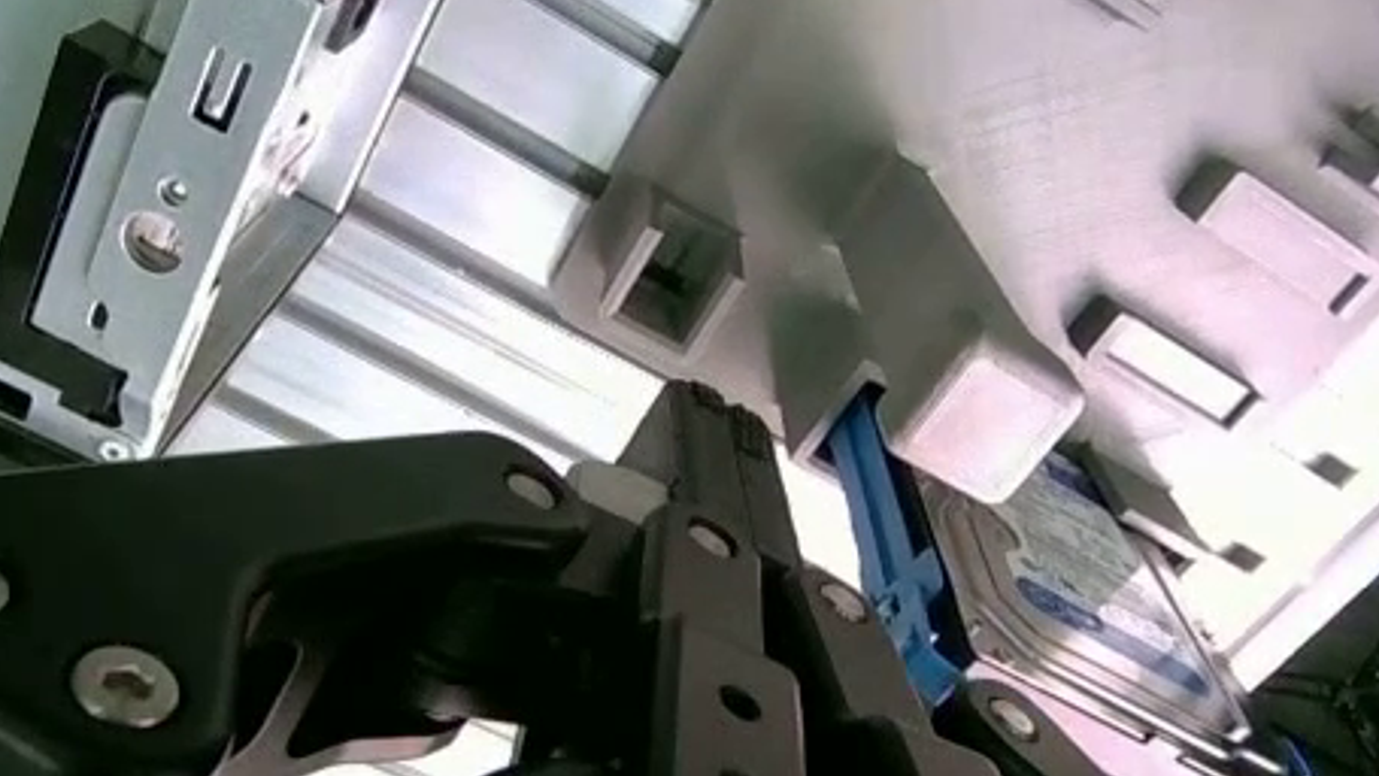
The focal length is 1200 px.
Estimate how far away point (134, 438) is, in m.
0.206
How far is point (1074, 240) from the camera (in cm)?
34.5
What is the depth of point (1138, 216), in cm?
34.1
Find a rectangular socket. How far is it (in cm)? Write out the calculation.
Location: (1232, 204)
Edge pixels: (1191, 177), (1369, 298)
Span in the image = sqrt((1369 - 1191)**2 + (298 - 177)**2) = 215 px
Actual span ~ 6.3 cm
Distance = focal length * actual span / span in the image = 1200 * 6.3 / 215 = 35.2 cm
